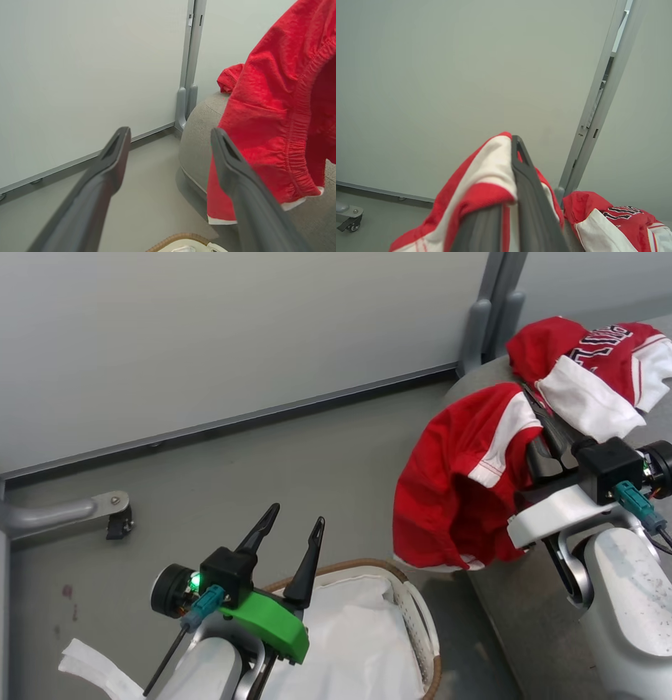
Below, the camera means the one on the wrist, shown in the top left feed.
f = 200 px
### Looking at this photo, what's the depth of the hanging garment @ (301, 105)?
17.8 cm

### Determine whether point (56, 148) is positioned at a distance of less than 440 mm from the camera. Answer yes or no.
no

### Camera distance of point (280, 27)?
18.6 cm

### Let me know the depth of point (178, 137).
91.5 cm

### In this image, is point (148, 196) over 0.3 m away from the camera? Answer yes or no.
yes

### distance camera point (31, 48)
43.2 cm

